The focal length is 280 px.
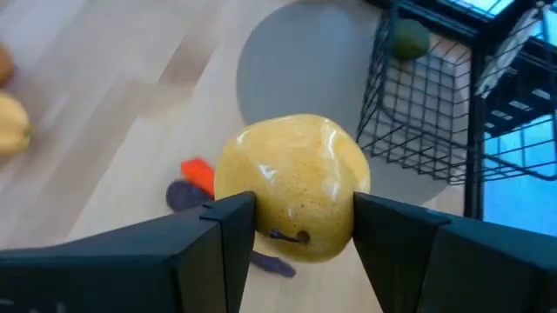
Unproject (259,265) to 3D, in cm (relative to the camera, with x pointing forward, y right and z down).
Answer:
(30.5, -2.3, 11.5)

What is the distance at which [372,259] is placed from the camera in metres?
0.094

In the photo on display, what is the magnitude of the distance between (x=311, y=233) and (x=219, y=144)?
0.937ft

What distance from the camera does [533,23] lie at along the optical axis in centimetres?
42.8

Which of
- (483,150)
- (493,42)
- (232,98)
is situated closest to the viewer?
(232,98)

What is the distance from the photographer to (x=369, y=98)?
1.471ft

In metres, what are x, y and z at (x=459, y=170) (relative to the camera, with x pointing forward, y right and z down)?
(0.435, 0.278, 0.018)

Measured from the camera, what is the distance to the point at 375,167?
0.409 metres

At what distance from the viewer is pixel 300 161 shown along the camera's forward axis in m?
0.111

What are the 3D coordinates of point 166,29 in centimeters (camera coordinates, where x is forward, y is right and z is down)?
(41.7, -17.0, -19.3)

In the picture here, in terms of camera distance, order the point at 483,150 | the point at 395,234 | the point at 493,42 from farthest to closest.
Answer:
the point at 493,42, the point at 483,150, the point at 395,234

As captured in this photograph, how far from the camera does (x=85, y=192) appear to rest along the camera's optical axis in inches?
12.40

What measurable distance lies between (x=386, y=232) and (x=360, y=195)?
0.076 feet

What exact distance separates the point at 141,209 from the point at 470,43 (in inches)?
25.15

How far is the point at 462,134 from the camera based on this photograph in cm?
46.1

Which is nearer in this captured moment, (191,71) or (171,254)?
(171,254)

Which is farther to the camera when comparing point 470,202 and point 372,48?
point 372,48

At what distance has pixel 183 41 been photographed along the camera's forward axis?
0.417 meters

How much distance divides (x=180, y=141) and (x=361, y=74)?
0.308 metres

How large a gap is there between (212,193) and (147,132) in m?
0.121

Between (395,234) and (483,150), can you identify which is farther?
(483,150)

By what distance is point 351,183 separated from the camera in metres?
0.114

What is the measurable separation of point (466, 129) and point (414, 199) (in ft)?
0.569
